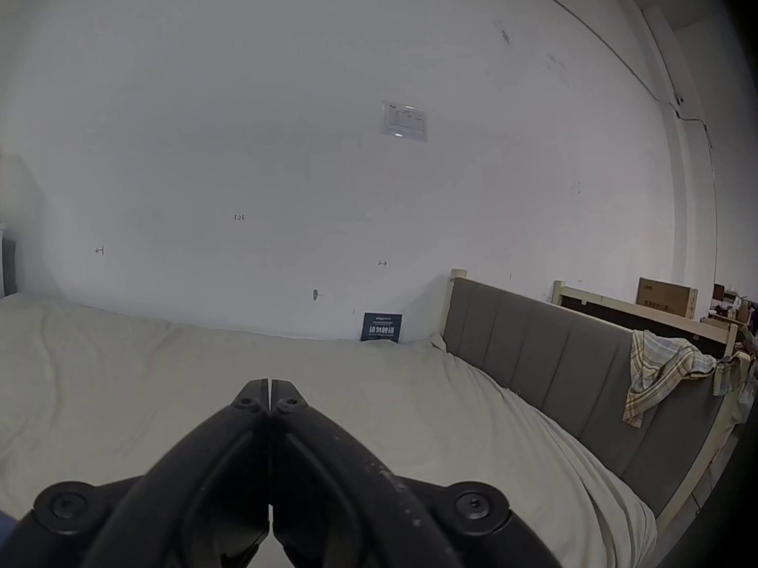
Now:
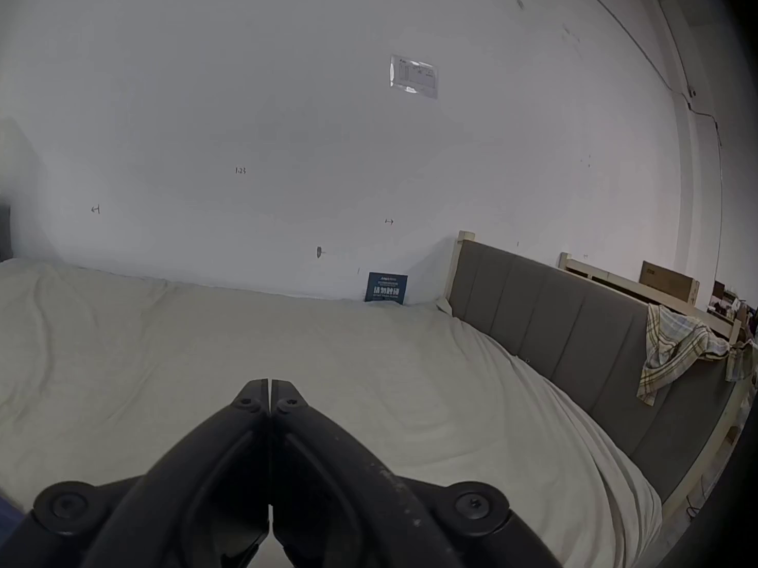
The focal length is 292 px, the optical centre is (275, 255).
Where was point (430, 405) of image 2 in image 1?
[420, 439]
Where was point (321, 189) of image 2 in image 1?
[316, 233]
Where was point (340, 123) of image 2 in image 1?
[333, 170]
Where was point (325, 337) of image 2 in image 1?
[321, 377]
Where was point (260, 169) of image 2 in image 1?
[258, 215]
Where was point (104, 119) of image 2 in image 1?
[109, 163]
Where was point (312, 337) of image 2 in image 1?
[308, 377]
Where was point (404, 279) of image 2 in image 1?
[399, 318]
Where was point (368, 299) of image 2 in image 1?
[364, 338]
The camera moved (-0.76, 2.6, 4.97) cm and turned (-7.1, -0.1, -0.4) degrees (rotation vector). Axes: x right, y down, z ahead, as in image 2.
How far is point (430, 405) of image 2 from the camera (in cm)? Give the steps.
Match in image 1: (420, 439)
Lens distortion: too large to triangulate
Depth ~ 49.4 cm
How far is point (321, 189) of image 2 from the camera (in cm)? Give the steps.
Match in image 1: (316, 233)
Lens distortion: small
Without the rotation = (316, 233) rotated by (7.1, 0.1, 0.4) degrees = (318, 196)
Parallax in y = 196 - 189 = 7 px, too small to triangulate
Depth ~ 109.6 cm
